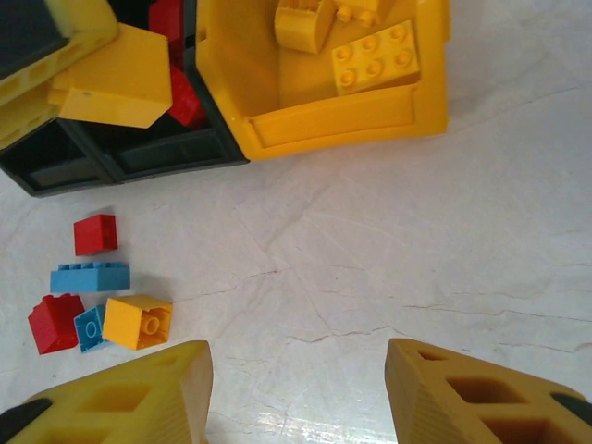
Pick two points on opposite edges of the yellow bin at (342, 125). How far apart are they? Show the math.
True size ~ 12.4 cm
Edge pixels: (204, 80), (445, 80)
Size in pixels = 445 - 204 = 241 px
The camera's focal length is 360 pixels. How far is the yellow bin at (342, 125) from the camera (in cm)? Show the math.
Distance from the camera = focal length * true size / size in pixels = 360 * 12.4 / 241 = 18.5 cm
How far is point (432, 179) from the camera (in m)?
0.213
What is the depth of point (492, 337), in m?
0.192
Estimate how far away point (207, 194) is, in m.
0.286
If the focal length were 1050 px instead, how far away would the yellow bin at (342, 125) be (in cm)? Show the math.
Distance from the camera = focal length * true size / size in pixels = 1050 * 12.4 / 241 = 54.0 cm
